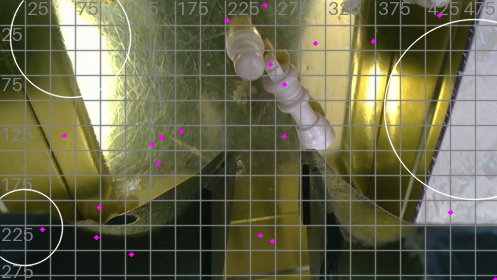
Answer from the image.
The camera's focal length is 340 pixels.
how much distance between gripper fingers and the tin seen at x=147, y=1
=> ~82mm
